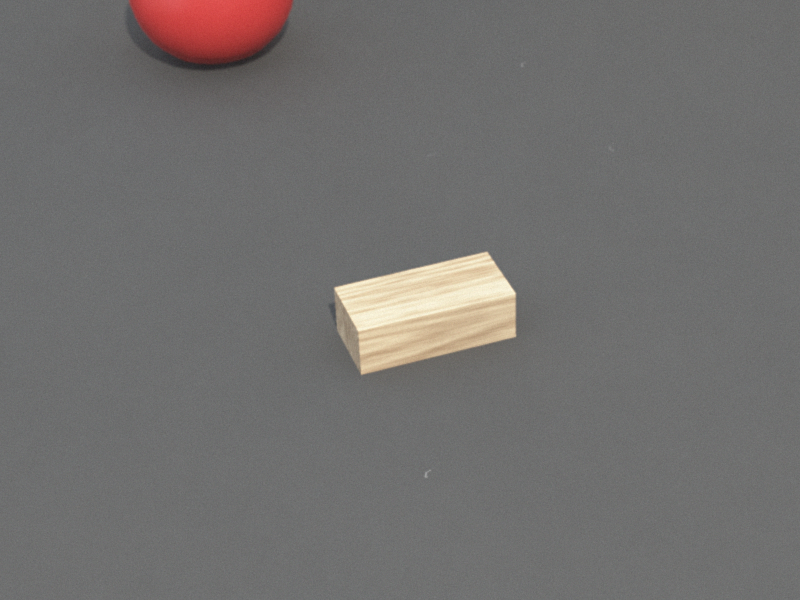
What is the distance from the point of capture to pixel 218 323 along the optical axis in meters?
0.608

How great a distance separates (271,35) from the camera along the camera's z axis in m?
0.729

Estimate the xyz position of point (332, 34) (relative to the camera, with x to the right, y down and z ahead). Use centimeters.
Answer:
(-2.7, -10.5, 75.8)

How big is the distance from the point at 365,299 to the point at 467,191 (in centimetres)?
9.2

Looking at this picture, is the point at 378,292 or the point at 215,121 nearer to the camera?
the point at 378,292

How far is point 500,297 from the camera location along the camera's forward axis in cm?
58.5

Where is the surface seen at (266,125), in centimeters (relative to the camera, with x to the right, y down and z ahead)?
(-4.9, -6.4, 70.4)

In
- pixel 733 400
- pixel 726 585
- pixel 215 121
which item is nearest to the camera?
pixel 726 585

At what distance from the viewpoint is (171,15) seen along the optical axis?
2.328 ft

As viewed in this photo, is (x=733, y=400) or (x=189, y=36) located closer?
(x=733, y=400)

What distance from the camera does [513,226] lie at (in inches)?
25.40

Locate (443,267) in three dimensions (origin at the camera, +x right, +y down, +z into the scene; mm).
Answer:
(14, -10, 599)

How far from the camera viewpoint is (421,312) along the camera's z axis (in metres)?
0.581

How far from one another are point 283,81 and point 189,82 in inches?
1.42

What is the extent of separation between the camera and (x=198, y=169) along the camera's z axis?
68.2 centimetres

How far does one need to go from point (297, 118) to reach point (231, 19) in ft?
0.145

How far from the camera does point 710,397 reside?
22.40 inches

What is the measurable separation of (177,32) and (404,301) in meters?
0.183

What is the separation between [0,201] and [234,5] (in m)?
0.114

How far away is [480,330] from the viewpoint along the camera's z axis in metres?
0.590

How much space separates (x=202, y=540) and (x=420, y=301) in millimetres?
106

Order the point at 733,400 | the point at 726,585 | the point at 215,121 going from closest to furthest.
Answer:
1. the point at 726,585
2. the point at 733,400
3. the point at 215,121
